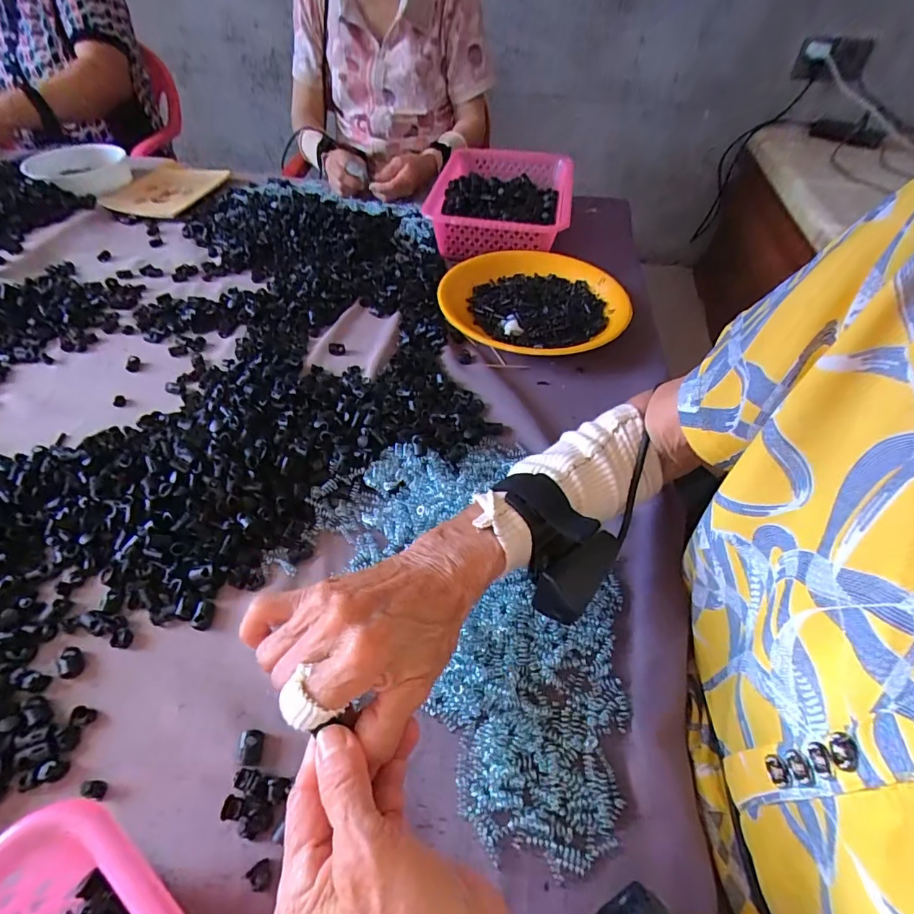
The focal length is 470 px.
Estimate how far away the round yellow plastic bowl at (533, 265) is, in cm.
63.0
